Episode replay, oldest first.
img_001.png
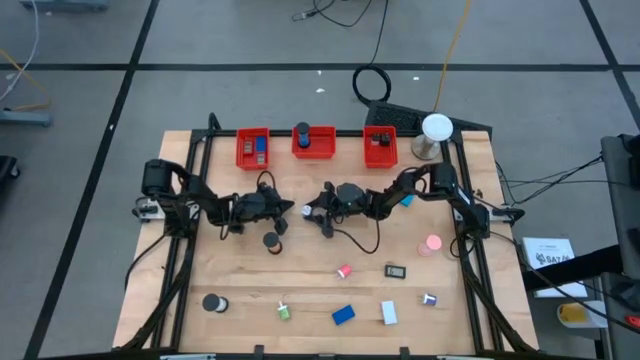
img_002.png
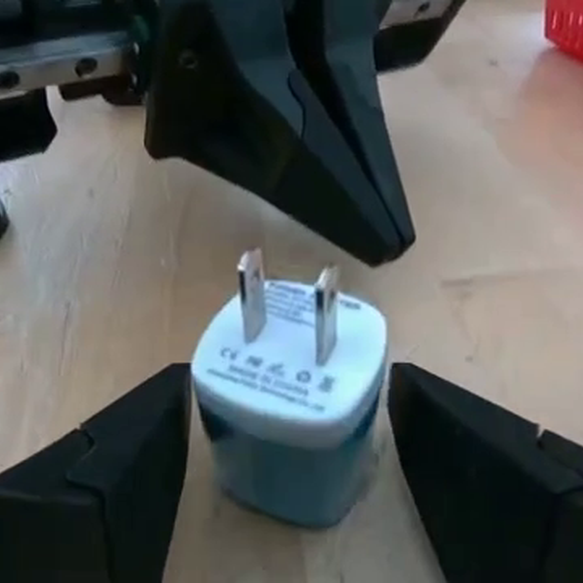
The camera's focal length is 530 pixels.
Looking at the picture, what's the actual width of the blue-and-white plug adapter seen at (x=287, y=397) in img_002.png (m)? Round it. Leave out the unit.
0.03
